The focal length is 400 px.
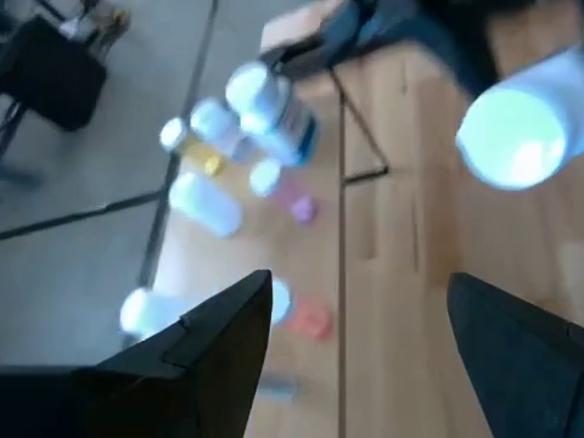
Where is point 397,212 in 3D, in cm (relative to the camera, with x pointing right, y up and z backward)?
(12.3, 0.8, -44.8)

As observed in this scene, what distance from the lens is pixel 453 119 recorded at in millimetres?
459

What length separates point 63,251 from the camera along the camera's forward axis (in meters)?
2.46

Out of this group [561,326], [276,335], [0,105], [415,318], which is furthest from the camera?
[0,105]

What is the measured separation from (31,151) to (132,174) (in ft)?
4.74

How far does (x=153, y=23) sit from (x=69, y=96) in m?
0.89

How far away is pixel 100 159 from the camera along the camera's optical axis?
271.4 centimetres

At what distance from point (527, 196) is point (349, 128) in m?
0.25

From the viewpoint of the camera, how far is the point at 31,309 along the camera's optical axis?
236.5 centimetres

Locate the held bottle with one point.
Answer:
[537, 127]

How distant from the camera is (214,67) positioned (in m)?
2.50

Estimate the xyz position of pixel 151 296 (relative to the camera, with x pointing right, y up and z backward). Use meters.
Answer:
(-0.100, -0.056, -0.295)

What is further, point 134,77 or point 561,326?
point 134,77

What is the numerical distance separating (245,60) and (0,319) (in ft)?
6.89

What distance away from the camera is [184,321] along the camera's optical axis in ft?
0.25

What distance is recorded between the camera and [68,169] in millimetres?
2881

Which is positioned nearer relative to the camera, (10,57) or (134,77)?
(10,57)

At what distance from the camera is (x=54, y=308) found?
7.392 feet
